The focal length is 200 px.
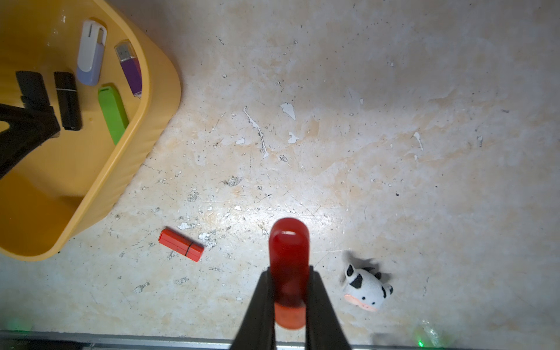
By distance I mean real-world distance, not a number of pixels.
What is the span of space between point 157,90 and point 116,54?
9.8 centimetres

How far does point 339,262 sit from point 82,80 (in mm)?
350

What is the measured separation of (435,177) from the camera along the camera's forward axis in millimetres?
221

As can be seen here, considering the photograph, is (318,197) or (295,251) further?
(318,197)

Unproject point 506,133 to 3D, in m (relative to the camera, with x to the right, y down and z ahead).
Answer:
(0.236, -0.038, 0.208)

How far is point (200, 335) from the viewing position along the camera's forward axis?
11.18 inches

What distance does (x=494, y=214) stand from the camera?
22.6 centimetres

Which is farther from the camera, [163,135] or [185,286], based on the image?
[185,286]

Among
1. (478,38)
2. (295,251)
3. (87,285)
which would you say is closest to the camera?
(295,251)

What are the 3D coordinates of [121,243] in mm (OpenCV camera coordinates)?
(-215, 88, 259)

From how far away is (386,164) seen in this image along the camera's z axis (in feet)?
0.723

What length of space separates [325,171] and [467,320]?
26.6 centimetres

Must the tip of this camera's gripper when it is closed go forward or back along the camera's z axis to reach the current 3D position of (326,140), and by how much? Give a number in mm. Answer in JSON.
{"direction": "forward", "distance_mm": 124}

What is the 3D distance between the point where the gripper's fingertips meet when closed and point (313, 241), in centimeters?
15.6

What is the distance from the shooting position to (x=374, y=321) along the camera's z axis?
26.3cm

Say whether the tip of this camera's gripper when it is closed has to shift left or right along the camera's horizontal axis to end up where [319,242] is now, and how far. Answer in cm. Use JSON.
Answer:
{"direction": "right", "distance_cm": 3.9}

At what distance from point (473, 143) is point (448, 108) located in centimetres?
4.8

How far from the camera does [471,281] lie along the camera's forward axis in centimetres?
24.4

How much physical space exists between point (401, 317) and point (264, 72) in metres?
0.333

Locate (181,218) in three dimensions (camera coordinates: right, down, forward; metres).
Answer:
(-0.129, 0.054, 0.247)

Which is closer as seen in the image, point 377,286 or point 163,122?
point 163,122

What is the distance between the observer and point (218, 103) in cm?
21.6

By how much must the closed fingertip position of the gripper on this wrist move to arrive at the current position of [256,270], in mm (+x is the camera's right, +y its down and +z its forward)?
(-40, 69, 162)

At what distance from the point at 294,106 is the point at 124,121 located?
189 millimetres

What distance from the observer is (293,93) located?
0.690 feet

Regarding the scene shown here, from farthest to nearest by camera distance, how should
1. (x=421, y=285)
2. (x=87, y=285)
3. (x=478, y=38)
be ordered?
(x=87, y=285) > (x=421, y=285) > (x=478, y=38)

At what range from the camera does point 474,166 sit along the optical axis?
216 millimetres
